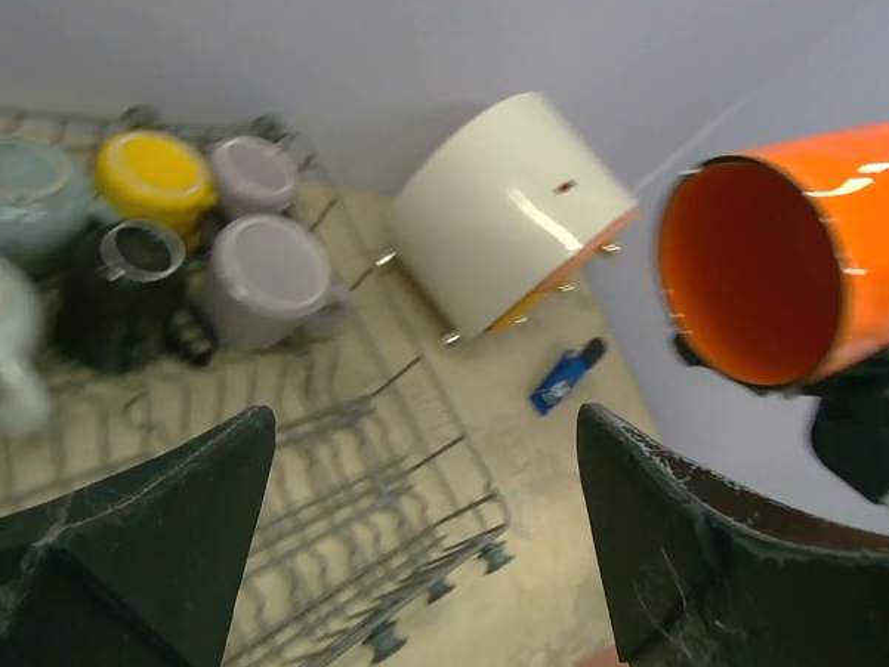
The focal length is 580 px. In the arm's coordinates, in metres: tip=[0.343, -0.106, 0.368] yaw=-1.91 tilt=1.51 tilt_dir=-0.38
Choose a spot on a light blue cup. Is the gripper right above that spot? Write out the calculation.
Light blue cup: pixel (37, 203)
Spot straight below the gripper: (134, 629)
Gap right in the picture ~ -0.155 m
Gap up in the picture ~ 0.234 m
Picture right, in the arm's axes = (cos(yaw), sin(yaw)) = (cos(-1.91), sin(-1.91)) = (-0.333, -0.943)
Picture up, in the arm's axes = (-sin(yaw), cos(yaw)) = (0.943, -0.333)
Move = gap right * picture right + gap up * picture up = -0.155 * (-0.333, -0.943) + 0.234 * (0.943, -0.333) = (0.272, 0.068) m
Target = tip + move = (0.343, -0.106) + (0.272, 0.068) = (0.615, -0.038) m
Length of the move = sqrt(0.272**2 + 0.068**2) = 0.280 m
Lined up (within 0.02 m)? 0.280 >= 0.02, so no
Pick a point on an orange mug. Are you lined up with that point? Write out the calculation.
Orange mug: pixel (790, 244)
Spot straight below the gripper: (134, 629)
Gap right in the picture ~ 0.153 m
Gap up in the picture ~ 0.108 m
Picture right, in the arm's axes = (cos(yaw), sin(yaw)) = (cos(-1.91), sin(-1.91)) = (-0.333, -0.943)
Picture up, in the arm's axes = (-sin(yaw), cos(yaw)) = (0.943, -0.333)
Move = gap right * picture right + gap up * picture up = 0.153 * (-0.333, -0.943) + 0.108 * (0.943, -0.333) = (0.051, -0.180) m
Target = tip + move = (0.343, -0.106) + (0.051, -0.180) = (0.394, -0.286) m
Length of the move = sqrt(0.051**2 + (-0.180)**2) = 0.187 m
Lined up (within 0.02 m)? 0.187 >= 0.02, so no
